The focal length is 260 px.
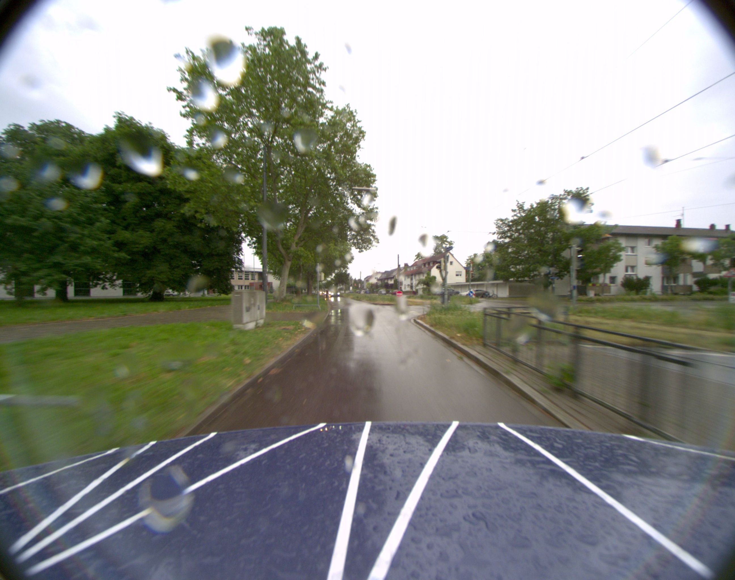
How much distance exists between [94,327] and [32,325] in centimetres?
165

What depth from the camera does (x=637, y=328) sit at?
30.5 ft

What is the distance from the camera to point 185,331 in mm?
8001

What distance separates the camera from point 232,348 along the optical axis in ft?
20.4

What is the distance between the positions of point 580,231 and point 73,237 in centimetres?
3904

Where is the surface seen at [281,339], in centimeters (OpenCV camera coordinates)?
(-279, 148, 825)

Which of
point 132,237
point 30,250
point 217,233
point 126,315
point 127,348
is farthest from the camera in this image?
point 217,233

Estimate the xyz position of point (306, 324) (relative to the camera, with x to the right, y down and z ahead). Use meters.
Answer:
(-2.88, 1.48, 11.98)

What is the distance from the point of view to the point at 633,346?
6589 millimetres

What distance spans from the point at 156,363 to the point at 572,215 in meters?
35.7

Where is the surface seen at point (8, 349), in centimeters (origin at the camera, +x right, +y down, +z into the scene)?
(-773, 122, 554)

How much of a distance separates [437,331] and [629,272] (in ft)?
147

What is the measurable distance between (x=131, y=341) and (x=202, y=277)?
61.3 feet

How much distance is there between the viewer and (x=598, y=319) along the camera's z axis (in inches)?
476

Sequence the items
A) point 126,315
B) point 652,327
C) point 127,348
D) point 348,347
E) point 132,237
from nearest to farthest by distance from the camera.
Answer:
point 127,348, point 348,347, point 652,327, point 126,315, point 132,237

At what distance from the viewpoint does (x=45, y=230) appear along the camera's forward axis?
38.8ft

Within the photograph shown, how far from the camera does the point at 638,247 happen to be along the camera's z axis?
121ft

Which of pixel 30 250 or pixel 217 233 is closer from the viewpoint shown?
pixel 30 250

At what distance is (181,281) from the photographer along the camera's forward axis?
2147 centimetres

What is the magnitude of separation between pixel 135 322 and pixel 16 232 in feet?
27.3

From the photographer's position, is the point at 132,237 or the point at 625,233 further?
the point at 625,233

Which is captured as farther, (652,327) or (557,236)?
(557,236)

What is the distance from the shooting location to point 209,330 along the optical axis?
28.5 feet
